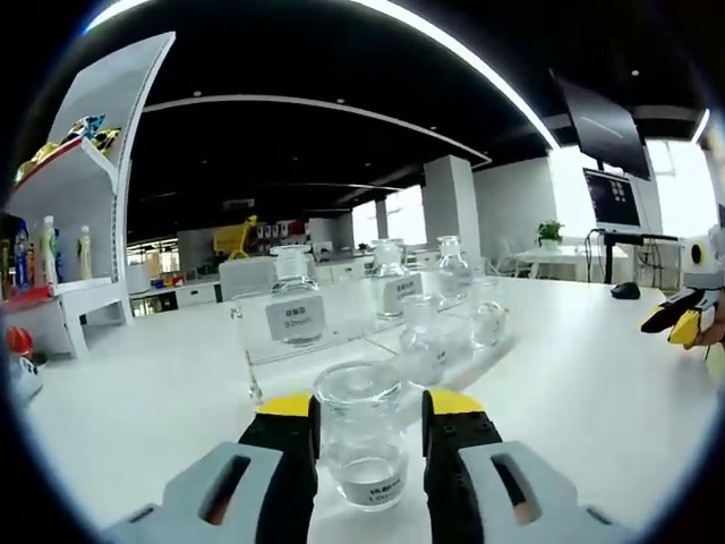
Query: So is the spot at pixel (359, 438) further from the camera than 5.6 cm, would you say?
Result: yes
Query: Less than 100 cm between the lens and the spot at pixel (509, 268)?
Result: no
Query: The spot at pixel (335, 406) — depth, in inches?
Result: 3.7 in
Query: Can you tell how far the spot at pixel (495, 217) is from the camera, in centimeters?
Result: 446.9 cm
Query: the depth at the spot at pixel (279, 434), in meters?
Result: 0.067 m
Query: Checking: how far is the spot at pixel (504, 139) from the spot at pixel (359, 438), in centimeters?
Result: 472.6 cm
